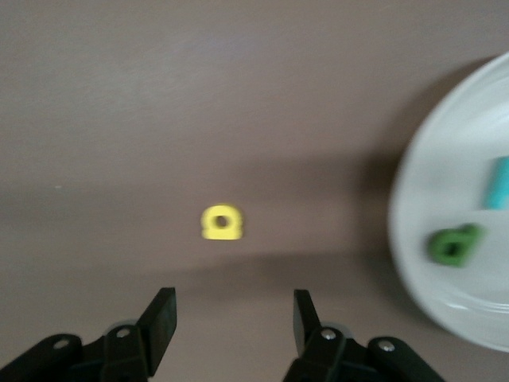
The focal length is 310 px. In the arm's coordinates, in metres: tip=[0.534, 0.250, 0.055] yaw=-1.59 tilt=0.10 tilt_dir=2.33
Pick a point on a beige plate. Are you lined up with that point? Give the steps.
Beige plate: pixel (445, 183)
Spot straight below the gripper: (247, 257)
Gap right in the picture ~ 0.131 m
Gap up in the picture ~ 0.057 m
Picture right, in the arm's axes = (cos(yaw), sin(yaw)) = (cos(-1.59), sin(-1.59)) = (-0.019, -1.000)
Picture up, in the arm's axes = (-sin(yaw), cos(yaw)) = (1.000, -0.019)
Move = gap right * picture right + gap up * picture up = 0.131 * (-0.019, -1.000) + 0.057 * (1.000, -0.019) = (0.055, -0.132) m
Goal = tip + move = (0.534, 0.250) + (0.055, -0.132) = (0.589, 0.118) m
Distance to move = sqrt(0.055**2 + (-0.132)**2) = 0.143 m
Lined up (within 0.02 m)? 0.143 >= 0.02, so no
